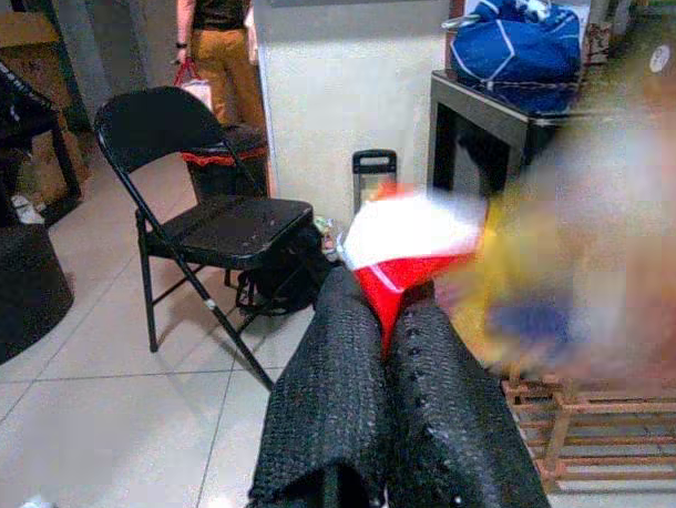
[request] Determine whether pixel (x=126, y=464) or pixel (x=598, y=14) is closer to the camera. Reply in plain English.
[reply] Pixel (x=126, y=464) is closer.
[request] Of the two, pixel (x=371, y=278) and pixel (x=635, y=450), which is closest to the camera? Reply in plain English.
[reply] Pixel (x=371, y=278), by the look of it.
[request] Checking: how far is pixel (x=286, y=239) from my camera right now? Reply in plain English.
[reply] About 111.2 cm.
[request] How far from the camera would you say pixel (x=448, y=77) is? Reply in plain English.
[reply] That's 119.6 cm.
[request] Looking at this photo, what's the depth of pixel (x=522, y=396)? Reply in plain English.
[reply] That's 99.6 cm.
